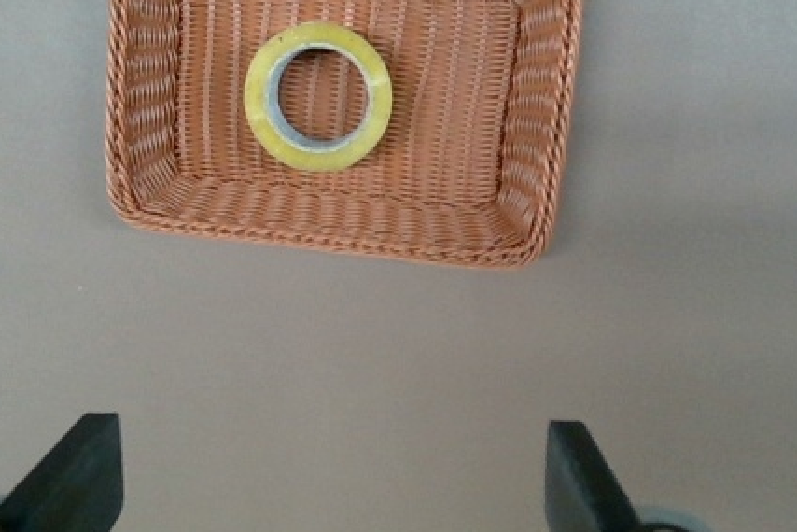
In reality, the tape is one hundred eleven millimetres wide.
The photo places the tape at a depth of five hundred sixty millimetres.
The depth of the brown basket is five hundred seventy-nine millimetres.
